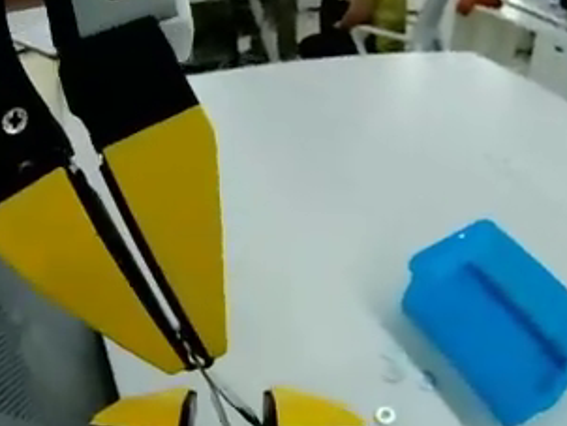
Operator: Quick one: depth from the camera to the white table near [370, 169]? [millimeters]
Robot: 503 millimeters
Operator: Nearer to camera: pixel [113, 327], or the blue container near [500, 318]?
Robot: Pixel [113, 327]
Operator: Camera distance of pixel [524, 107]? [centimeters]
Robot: 76.0 centimeters
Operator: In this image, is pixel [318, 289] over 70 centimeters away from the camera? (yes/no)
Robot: No
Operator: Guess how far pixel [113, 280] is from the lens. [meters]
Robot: 0.066 meters
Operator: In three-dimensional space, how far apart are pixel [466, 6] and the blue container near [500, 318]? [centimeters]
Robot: 290.4 centimeters
